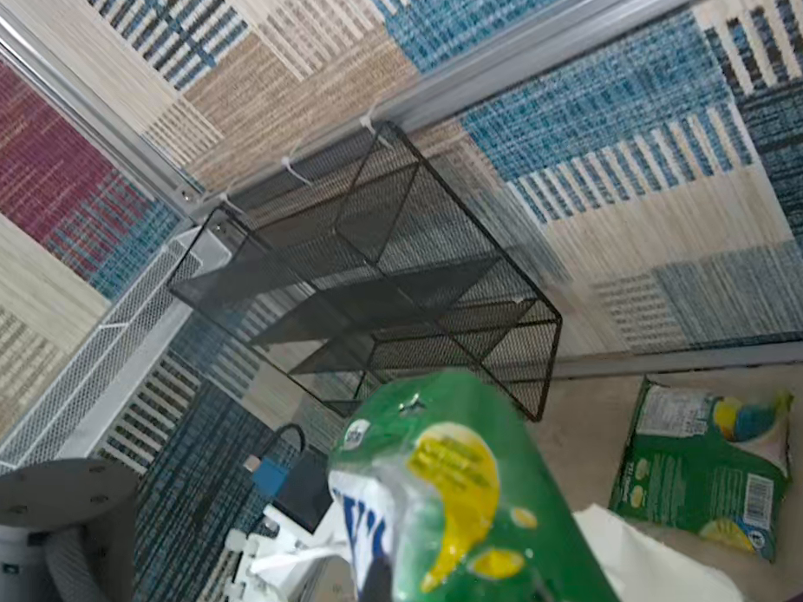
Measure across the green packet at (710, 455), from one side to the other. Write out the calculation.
Actual size ≈ 11.3 cm
Opposite edges: (692, 531), (725, 397)
Apparent size = √((725 - 692)² + (531 - 397)²) = 138 px
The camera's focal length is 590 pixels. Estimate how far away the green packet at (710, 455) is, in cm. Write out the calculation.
Distance = focal length × actual size / apparent size = 590 × 11.3 / 138 = 48.3 cm
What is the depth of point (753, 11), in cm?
39.4
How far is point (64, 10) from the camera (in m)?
0.628
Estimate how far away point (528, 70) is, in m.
0.423
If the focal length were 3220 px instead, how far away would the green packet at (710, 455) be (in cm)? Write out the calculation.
Distance = focal length × actual size / apparent size = 3220 × 11.3 / 138 = 263.7 cm
